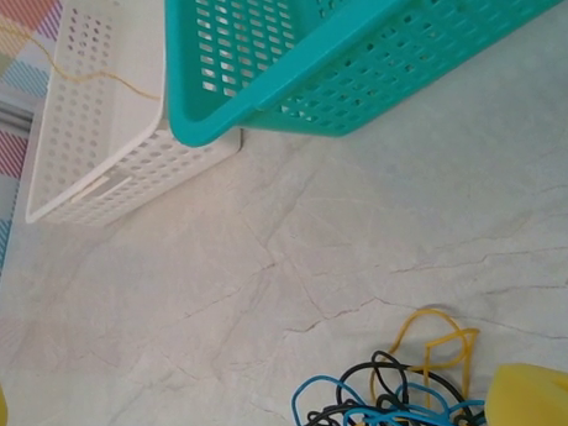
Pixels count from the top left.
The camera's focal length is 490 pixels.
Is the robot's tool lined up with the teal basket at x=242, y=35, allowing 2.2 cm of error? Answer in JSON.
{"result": false}
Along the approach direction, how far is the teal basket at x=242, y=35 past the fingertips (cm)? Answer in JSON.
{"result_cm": 26.7}
